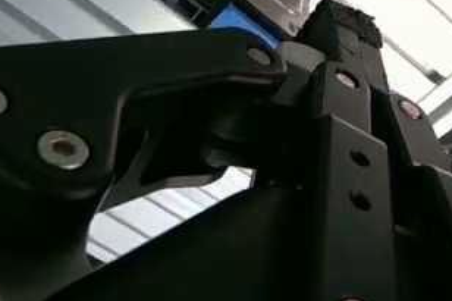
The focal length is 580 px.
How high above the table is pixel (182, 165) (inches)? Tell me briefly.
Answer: Pixel (182, 165) is 10.3 in above the table.
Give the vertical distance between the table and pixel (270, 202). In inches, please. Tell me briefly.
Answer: Relative to the table, the height of pixel (270, 202) is 11.0 in.
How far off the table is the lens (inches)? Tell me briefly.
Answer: The lens's height over the table is 13.7 in.
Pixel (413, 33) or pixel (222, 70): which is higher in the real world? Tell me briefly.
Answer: Of pixel (413, 33) and pixel (222, 70), pixel (222, 70) is higher.
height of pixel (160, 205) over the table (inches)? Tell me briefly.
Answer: Relative to the table, the height of pixel (160, 205) is 0.0 in.
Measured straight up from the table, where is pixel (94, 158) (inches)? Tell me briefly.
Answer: Measured up from the table, pixel (94, 158) is at 11.4 in.
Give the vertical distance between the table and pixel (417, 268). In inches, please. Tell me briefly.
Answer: Pixel (417, 268) is 11.2 in above the table.
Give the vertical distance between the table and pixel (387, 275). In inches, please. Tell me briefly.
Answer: Relative to the table, the height of pixel (387, 275) is 11.7 in.
